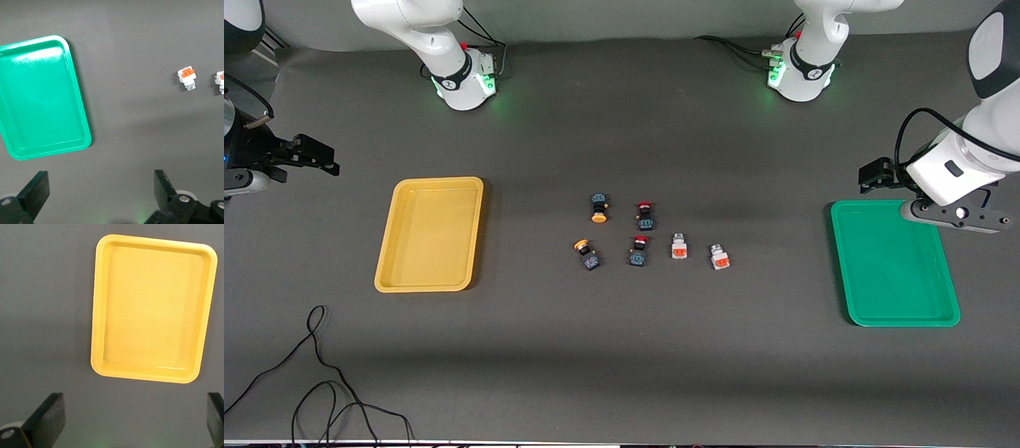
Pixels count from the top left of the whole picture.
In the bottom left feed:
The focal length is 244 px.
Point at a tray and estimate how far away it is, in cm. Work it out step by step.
Pixel: (151, 314)
Opposite edges: (143, 379), (158, 239)
Size in the image = √((158 − 143)² + (379 − 239)²) = 141 px
Real size ≈ 33.3 cm
Distance from the camera = focal length × real size / size in the image = 244 × 33.3 / 141 = 57.6 cm
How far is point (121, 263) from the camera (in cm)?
55.6
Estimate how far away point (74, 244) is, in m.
0.552
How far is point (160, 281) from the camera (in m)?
0.565
